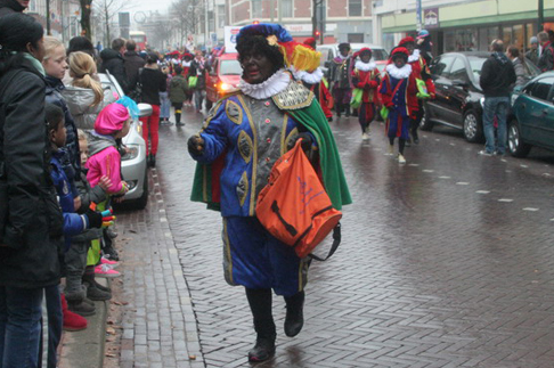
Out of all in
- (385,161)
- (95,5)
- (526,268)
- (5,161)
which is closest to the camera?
(5,161)

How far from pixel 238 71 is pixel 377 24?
21.3m

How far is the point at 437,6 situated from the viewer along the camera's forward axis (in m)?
38.2

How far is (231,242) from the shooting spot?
17.2ft

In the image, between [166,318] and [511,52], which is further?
[511,52]

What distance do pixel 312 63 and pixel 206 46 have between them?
214ft

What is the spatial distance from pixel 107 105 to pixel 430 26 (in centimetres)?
3305

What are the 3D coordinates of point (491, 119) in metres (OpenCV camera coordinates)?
(3.69, -1.12, 15.60)

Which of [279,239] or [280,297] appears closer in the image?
[279,239]

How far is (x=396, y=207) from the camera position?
10.6 meters

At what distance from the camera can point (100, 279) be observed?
266 inches

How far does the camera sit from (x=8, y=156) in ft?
11.4

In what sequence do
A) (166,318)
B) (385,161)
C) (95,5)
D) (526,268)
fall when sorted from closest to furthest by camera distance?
(166,318) < (526,268) < (385,161) < (95,5)

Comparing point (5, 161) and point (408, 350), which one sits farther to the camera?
point (408, 350)

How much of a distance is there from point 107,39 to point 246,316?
50.8 m

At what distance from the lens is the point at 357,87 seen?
1786cm

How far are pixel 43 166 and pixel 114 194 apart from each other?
192 cm

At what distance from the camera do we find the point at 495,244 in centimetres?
849

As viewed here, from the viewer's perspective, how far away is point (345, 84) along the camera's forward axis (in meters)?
22.4

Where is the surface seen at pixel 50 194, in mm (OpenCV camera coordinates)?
(-921, 42, 3677)

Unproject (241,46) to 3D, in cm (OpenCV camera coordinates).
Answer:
(-21, -82, 534)

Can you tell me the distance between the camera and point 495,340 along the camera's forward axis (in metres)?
5.60

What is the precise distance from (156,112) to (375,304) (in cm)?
854
